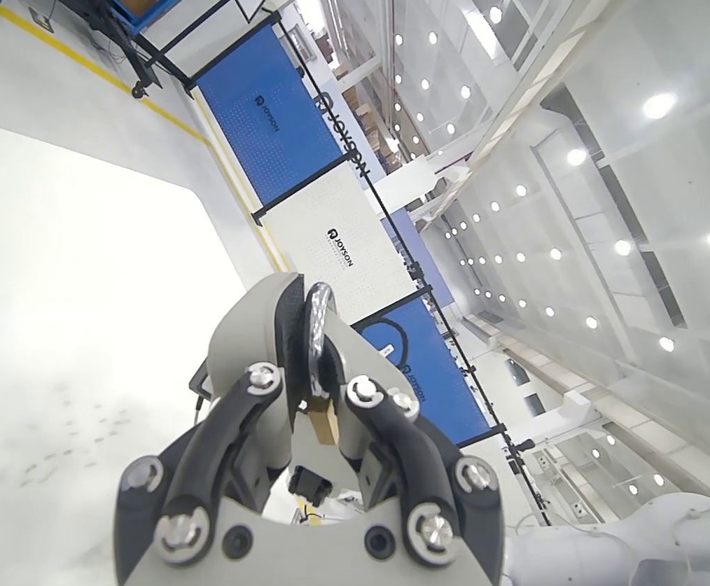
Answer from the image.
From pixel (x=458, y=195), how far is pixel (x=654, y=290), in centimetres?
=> approx 364.6 cm
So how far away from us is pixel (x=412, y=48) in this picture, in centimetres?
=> Roughly 551.5 cm.
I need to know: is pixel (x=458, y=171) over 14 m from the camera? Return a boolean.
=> False
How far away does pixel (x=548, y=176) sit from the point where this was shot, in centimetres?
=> About 494.5 cm from the camera.
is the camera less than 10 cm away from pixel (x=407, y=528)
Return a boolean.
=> True
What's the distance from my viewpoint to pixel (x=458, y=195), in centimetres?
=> About 696.5 cm.
